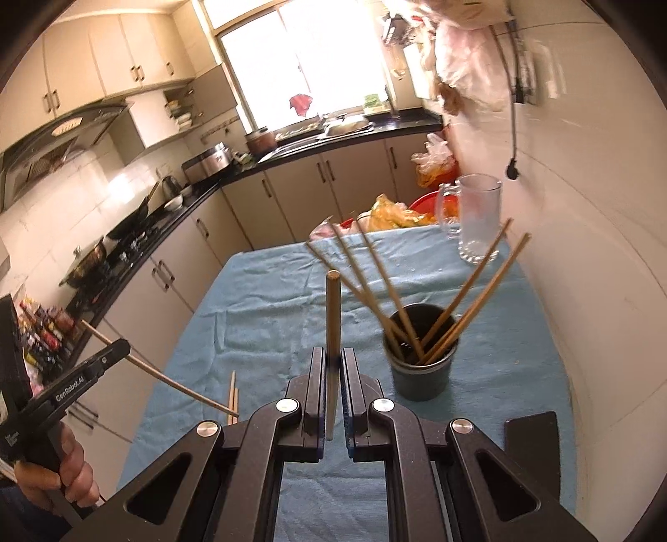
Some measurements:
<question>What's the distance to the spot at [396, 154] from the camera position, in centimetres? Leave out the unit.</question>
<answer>123.2</answer>
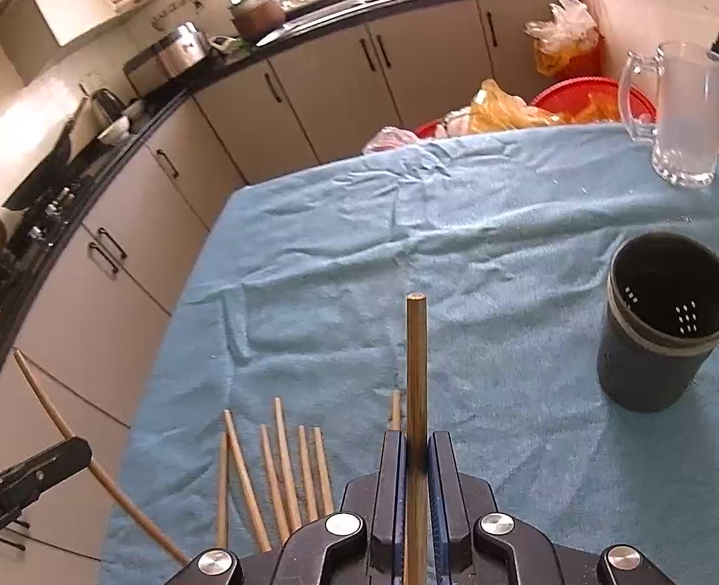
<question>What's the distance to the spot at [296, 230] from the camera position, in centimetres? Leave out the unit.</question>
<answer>50.3</answer>
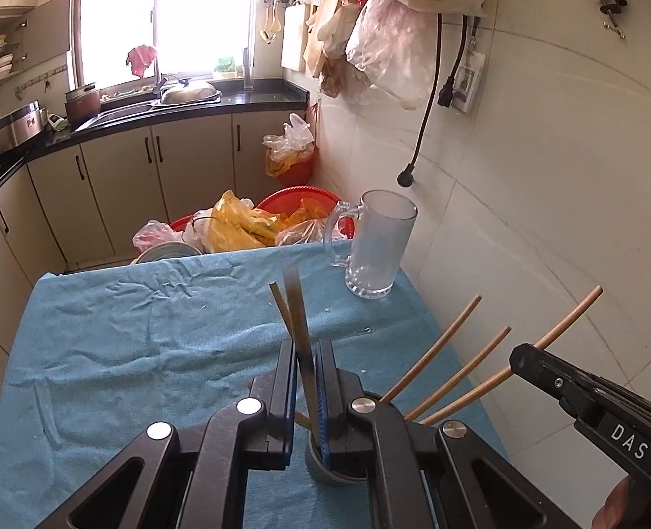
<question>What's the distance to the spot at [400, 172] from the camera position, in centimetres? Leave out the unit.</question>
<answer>66.2</answer>
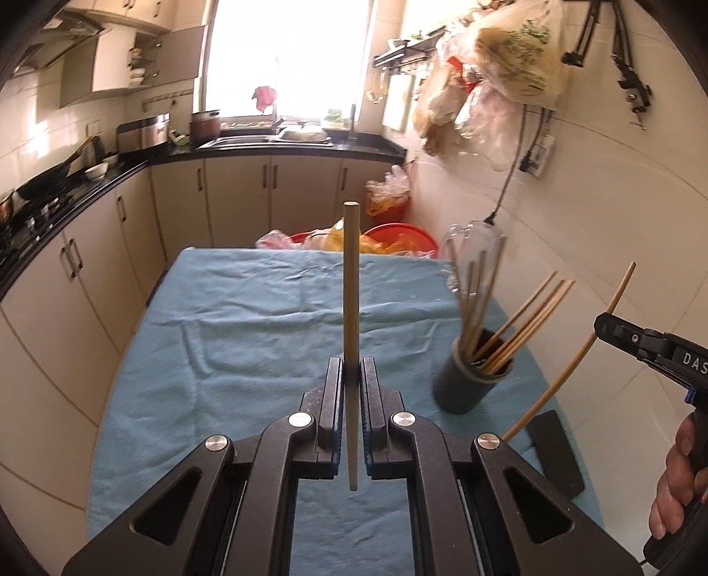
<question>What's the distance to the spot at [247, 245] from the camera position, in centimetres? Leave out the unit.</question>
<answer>153.9</answer>
